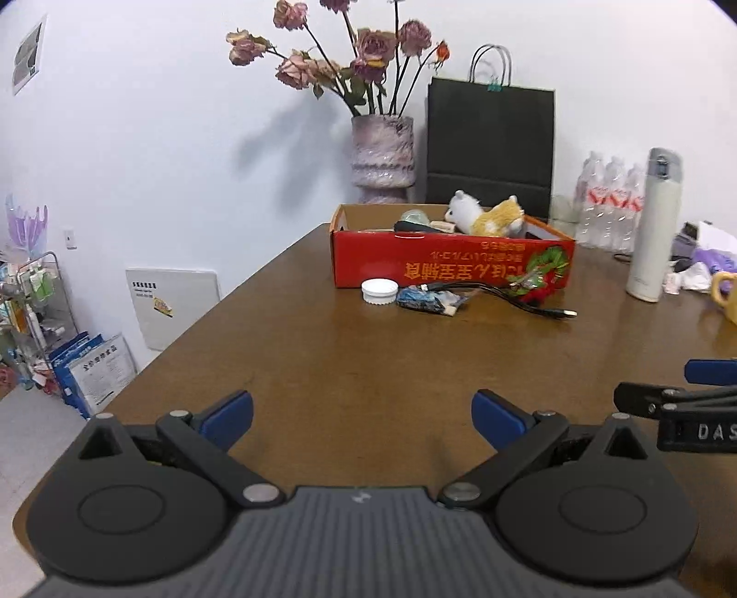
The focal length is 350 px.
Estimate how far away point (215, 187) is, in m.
0.82
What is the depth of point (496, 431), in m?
0.11
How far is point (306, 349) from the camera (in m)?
0.30
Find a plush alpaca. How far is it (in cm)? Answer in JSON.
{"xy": [484, 220], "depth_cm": 53.1}
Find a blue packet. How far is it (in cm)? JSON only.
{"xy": [429, 299], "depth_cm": 35.5}
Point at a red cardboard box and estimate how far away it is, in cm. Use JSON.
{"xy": [452, 265], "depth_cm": 40.1}
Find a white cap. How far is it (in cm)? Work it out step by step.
Location: (379, 291)
Endpoints: (361, 291), (397, 291)
Span in pixels = 397 − 361 = 36 px
True span ≈ 3.9 cm
Distance = focal length × true span / span in pixels = 350 × 3.9 / 36 = 37.9 cm
